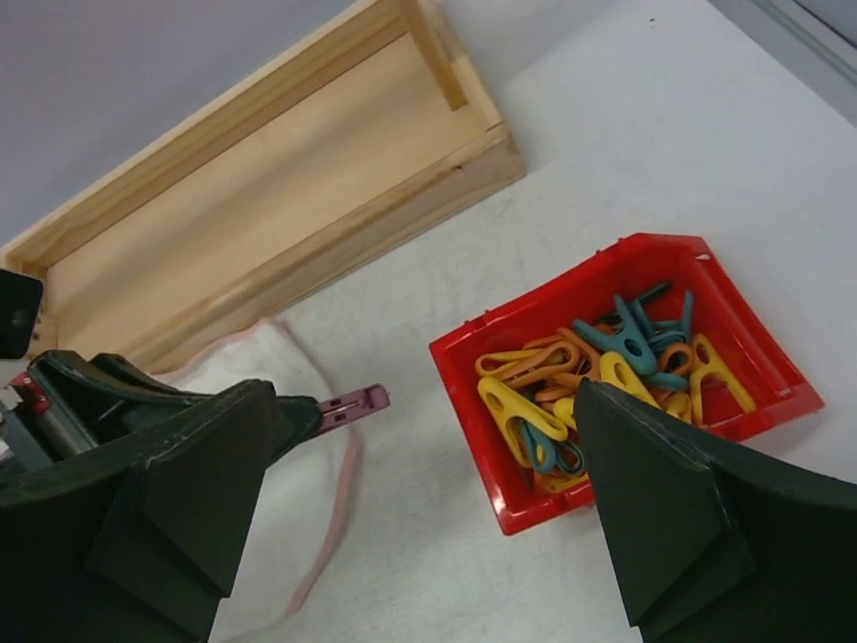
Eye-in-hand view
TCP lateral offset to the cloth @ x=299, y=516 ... 9.5 cm to the left
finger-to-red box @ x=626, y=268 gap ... 20.3 cm
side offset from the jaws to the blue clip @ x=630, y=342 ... 12.1 cm to the right
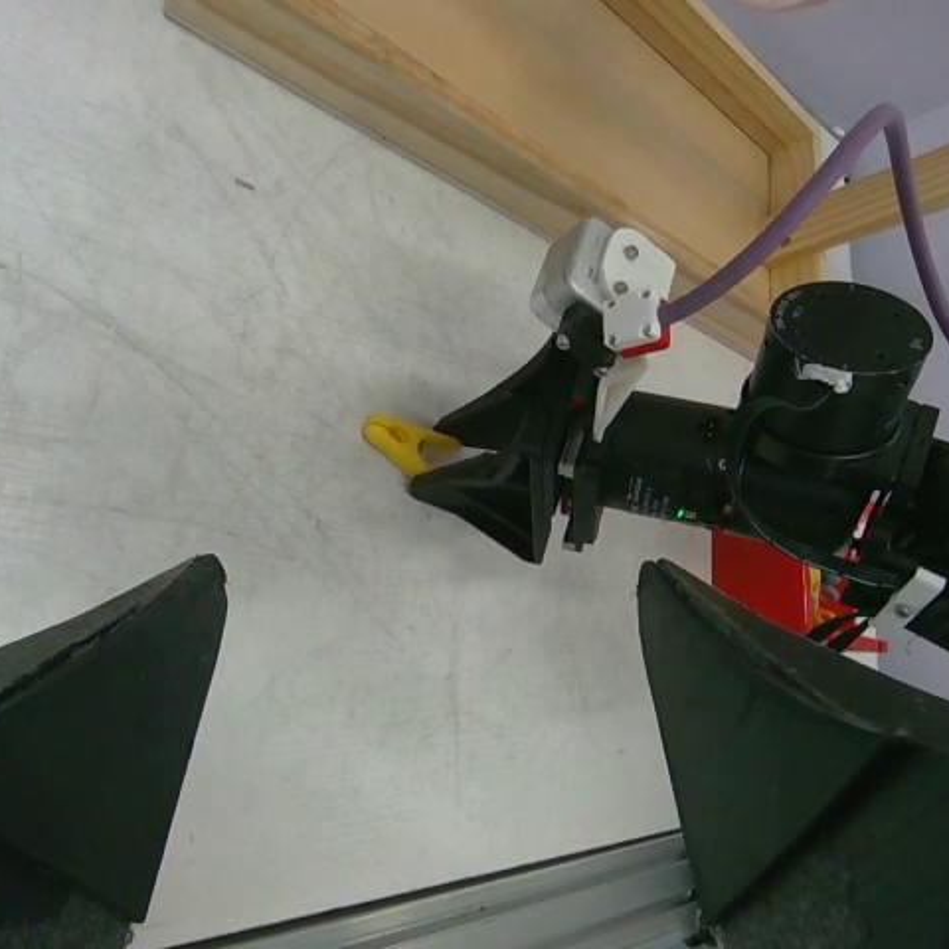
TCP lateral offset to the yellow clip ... 3.0 cm to the left
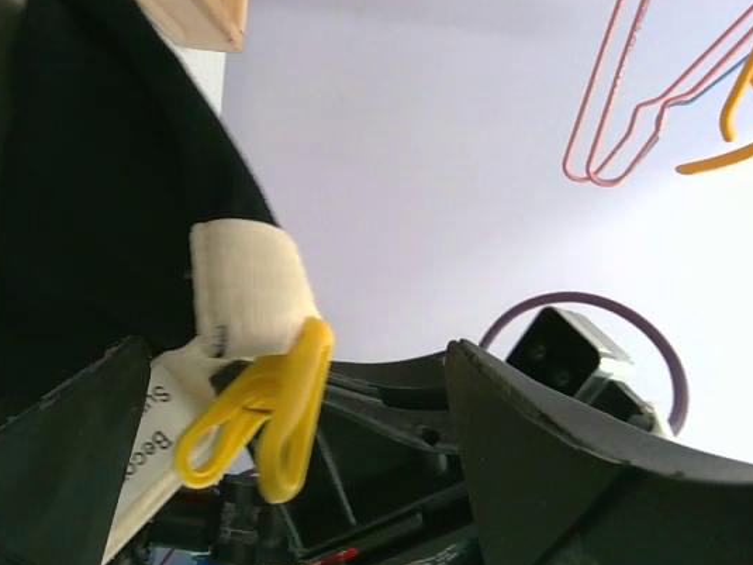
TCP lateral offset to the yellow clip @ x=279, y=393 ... 0.5 cm to the left
